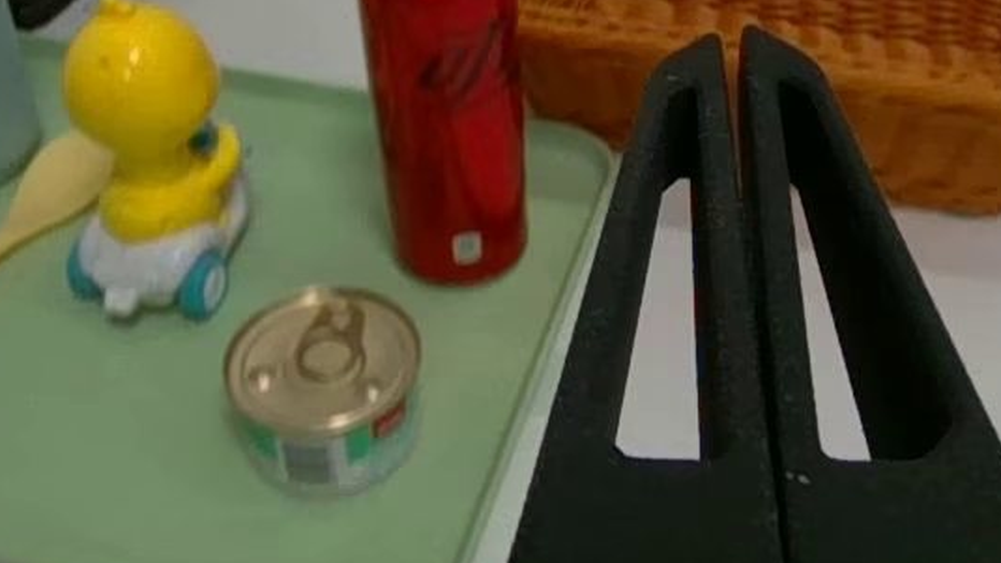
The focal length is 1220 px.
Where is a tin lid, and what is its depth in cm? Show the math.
Position in the image: (320, 354)
Endpoints: (227, 360), (420, 360)
Size in pixels = 420 - 227 = 193 px
True size ≈ 6.3 cm
Depth = focal length · true size / size in pixels = 1220 · 6.3 / 193 = 39.8 cm
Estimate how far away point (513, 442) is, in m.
0.420
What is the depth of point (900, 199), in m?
0.545
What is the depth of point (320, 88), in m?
0.567
